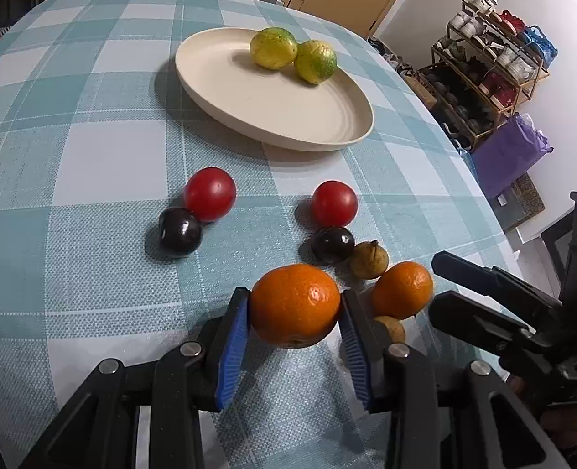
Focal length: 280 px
Operator: Give me the depth of the cream oval plate at (257, 106). Tell me briefly.
Robot: From the viewpoint of this photo, the cream oval plate at (257, 106) is 0.248 m away.
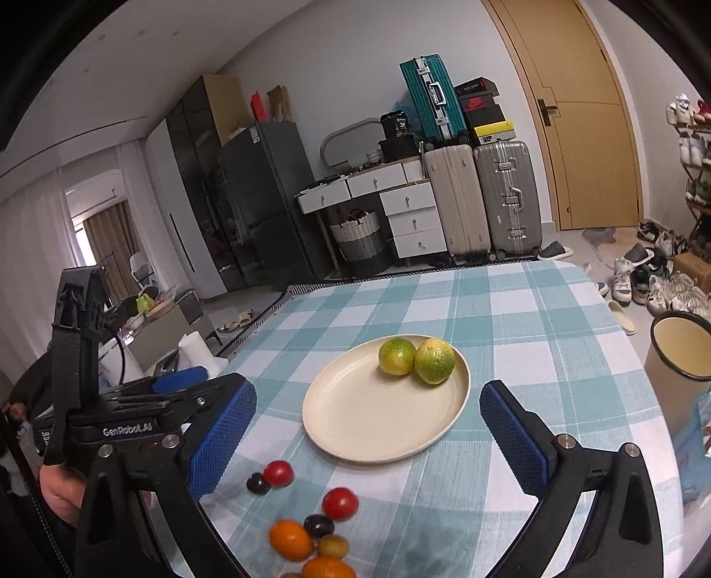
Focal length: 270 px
Operator: Give me the depth of the spot at pixel (279, 87). Tell me briefly.
Robot: From the viewpoint of this photo, the spot at pixel (279, 87) is 1.854 m away.
